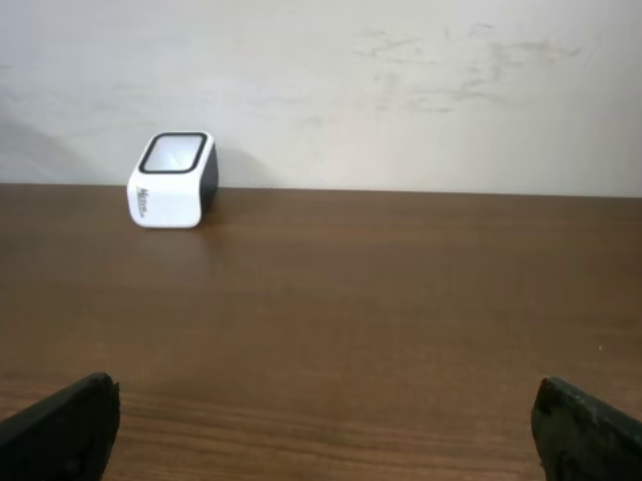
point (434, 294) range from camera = 40.7 cm
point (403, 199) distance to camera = 59.8 cm
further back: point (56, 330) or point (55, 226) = point (55, 226)
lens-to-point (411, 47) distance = 52.7 cm
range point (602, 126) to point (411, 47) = 26.5 cm
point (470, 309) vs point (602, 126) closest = point (470, 309)
